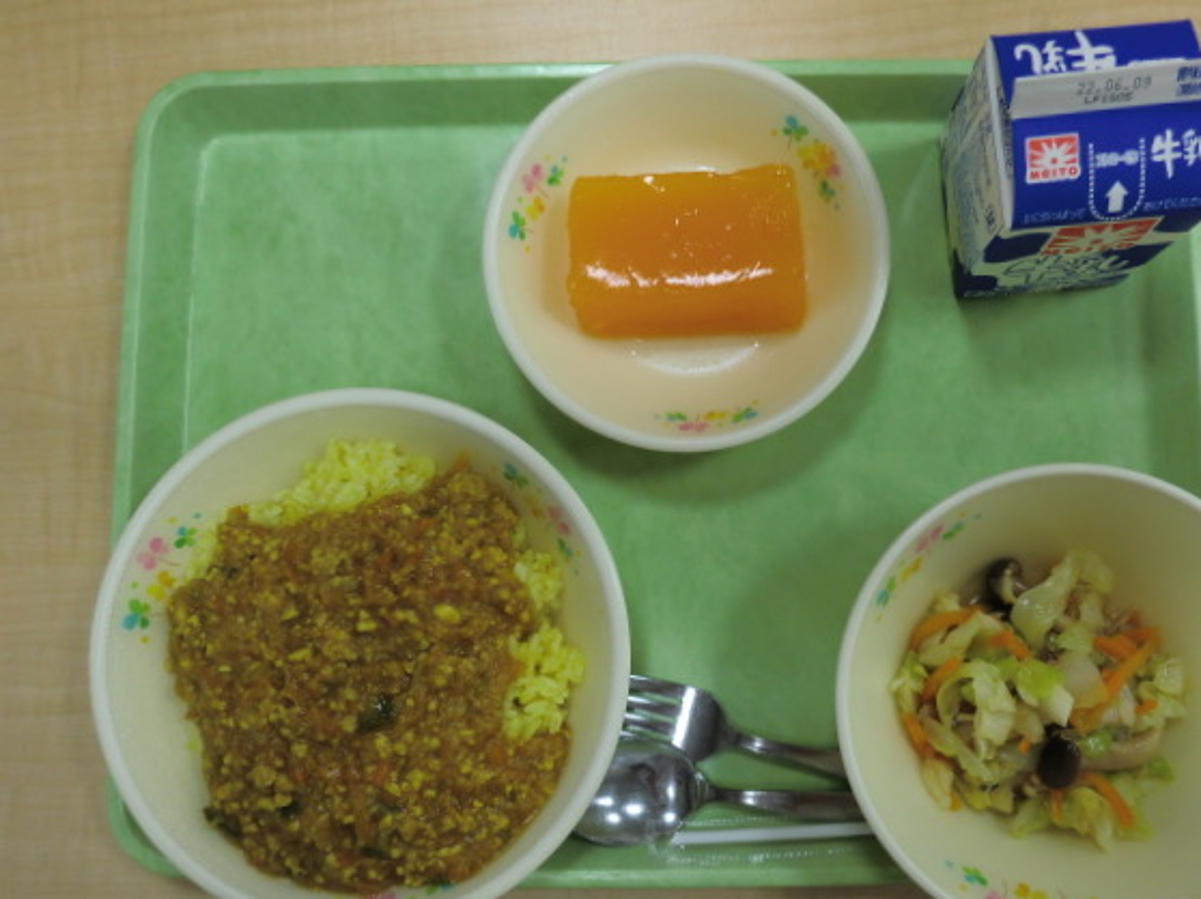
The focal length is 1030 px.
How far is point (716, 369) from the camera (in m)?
0.316
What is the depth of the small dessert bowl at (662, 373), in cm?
33.6
